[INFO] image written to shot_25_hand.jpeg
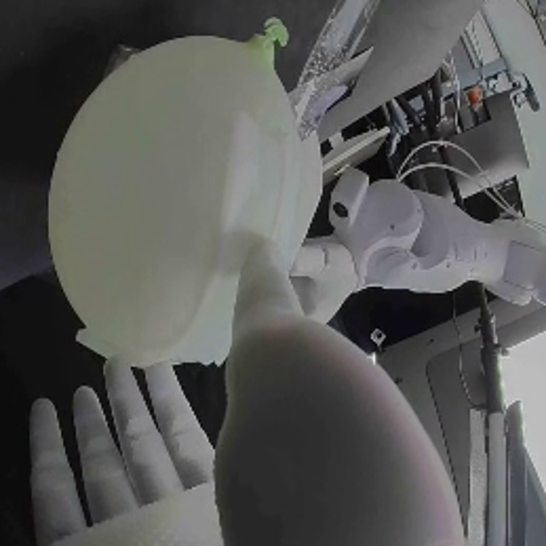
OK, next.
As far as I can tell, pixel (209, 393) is 85 cm from the camera.
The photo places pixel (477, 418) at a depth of 56 cm.
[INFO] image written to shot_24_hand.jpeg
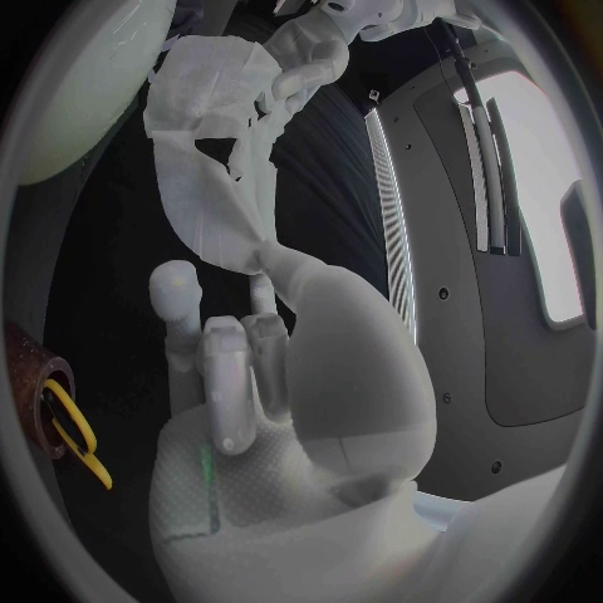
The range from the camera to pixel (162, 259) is 38 cm.
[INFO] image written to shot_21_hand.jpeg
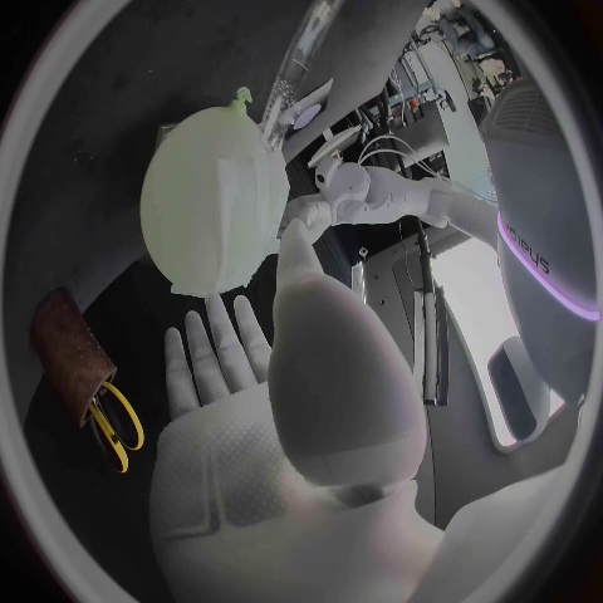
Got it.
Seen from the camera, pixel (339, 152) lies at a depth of 168 cm.
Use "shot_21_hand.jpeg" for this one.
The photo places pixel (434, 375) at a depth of 45 cm.
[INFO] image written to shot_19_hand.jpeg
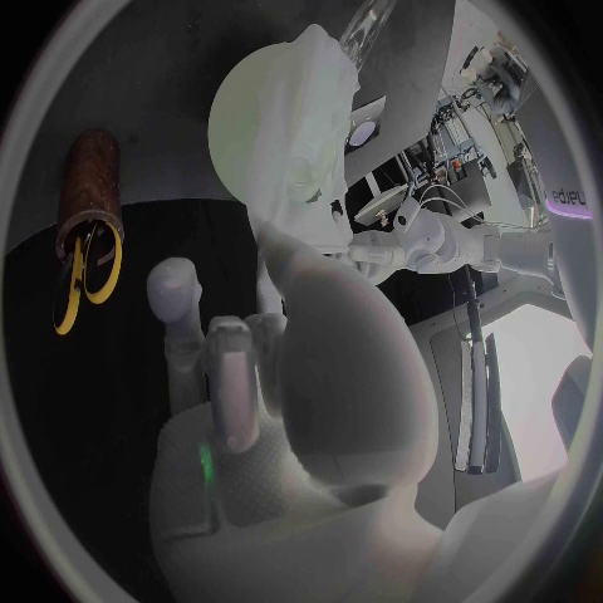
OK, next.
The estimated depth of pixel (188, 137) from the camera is 17 cm.
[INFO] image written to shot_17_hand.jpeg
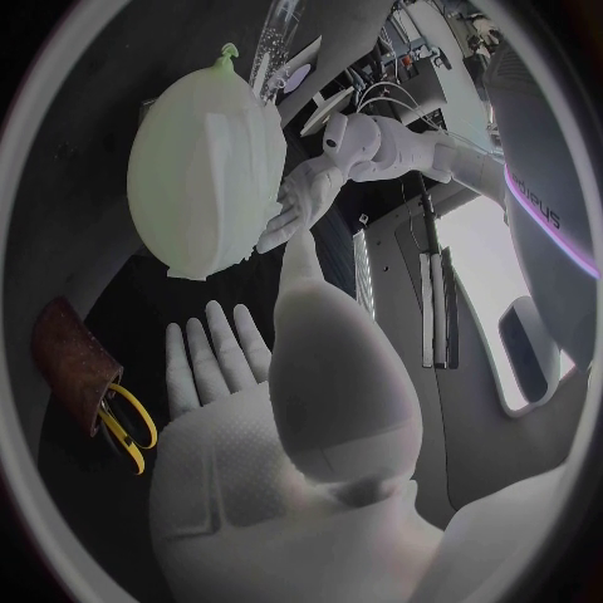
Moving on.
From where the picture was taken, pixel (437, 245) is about 52 cm away.
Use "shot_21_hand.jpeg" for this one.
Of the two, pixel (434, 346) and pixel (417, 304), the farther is pixel (417, 304).
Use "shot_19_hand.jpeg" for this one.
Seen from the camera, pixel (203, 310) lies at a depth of 51 cm.
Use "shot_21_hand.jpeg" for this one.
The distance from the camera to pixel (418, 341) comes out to 54 cm.
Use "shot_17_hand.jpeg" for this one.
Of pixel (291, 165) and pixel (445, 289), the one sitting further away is pixel (291, 165).
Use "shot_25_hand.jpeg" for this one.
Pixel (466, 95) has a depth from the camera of 124 cm.
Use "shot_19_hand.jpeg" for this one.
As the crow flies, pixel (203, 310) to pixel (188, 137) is 43 cm.
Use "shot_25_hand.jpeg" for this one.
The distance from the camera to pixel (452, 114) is 128 cm.
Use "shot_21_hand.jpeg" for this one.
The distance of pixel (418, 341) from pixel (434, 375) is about 12 cm.
